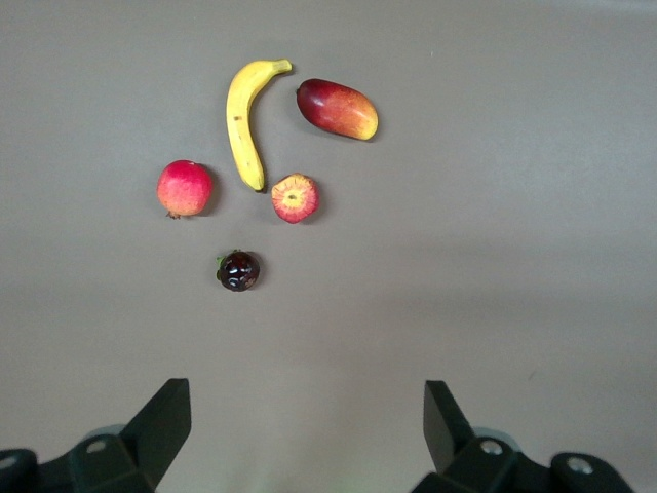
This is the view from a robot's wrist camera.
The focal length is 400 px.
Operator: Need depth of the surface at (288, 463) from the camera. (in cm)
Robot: Looks like 68 centimeters.
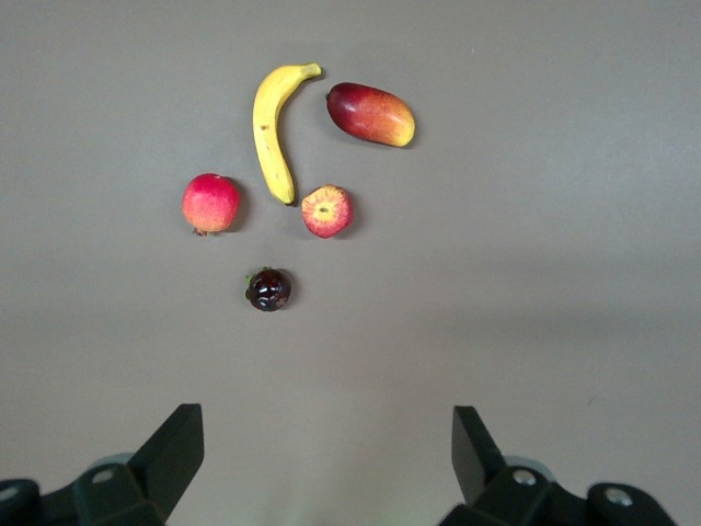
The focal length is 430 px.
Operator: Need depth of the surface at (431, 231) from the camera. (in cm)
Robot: Looks like 61 centimeters.
